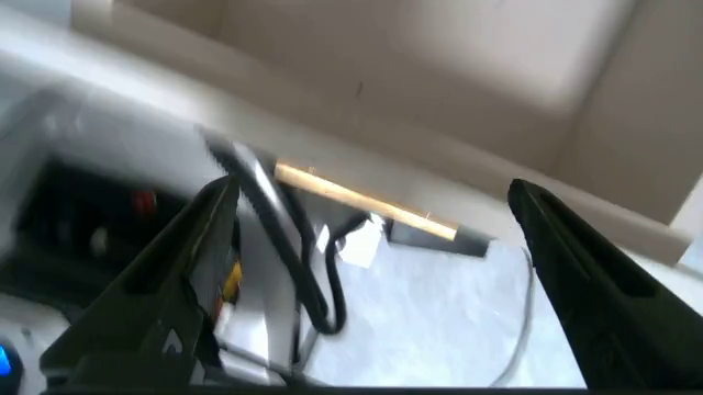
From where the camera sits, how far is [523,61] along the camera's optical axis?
12.78 inches

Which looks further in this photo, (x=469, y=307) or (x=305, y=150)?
(x=469, y=307)

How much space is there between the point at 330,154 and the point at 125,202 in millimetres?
431

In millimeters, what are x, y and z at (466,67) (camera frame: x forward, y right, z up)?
(325, 106, 118)

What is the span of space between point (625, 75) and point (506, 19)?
10.6 cm

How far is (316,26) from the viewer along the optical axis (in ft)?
1.03

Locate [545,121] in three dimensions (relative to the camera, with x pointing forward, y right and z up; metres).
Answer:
(0.335, 0.183, 0.071)

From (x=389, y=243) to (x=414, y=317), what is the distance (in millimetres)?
208

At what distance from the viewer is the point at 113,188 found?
19.23 inches

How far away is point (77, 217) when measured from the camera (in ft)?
1.65

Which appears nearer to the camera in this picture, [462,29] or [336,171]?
[336,171]

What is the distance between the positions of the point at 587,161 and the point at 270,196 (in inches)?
14.14

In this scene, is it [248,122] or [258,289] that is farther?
[258,289]

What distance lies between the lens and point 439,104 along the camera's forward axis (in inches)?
13.01

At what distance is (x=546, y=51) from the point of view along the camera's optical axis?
323 millimetres

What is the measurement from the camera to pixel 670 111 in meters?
0.24

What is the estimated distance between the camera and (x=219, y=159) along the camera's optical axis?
0.46m

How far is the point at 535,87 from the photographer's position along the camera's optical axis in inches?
12.99

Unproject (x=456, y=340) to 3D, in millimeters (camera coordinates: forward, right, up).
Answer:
(868, 258, -351)

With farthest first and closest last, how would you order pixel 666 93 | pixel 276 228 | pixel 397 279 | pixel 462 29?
pixel 397 279, pixel 276 228, pixel 462 29, pixel 666 93

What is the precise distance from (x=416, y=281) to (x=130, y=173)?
0.61 m

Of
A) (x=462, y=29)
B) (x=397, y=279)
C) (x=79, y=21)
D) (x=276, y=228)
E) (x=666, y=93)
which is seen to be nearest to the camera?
(x=79, y=21)

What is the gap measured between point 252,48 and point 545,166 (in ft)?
0.95
